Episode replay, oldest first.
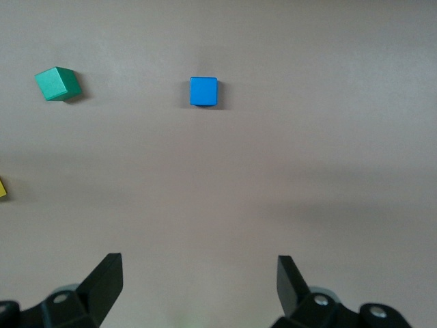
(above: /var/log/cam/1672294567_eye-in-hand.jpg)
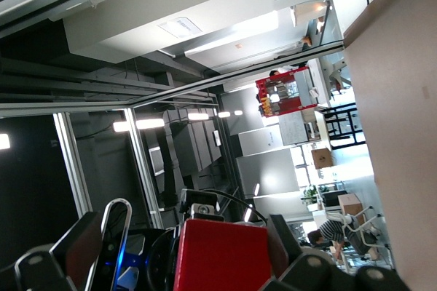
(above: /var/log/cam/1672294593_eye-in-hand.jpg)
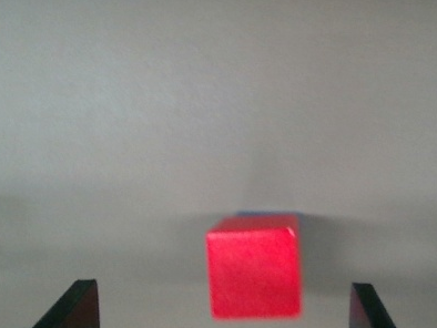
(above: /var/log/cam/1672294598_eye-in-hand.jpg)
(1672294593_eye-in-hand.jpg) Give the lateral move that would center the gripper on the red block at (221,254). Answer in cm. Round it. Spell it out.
right by two centimetres
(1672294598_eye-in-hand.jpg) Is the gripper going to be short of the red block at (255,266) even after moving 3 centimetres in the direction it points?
yes
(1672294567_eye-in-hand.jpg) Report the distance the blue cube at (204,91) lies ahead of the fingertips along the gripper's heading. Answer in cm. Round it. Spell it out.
thirty-three centimetres
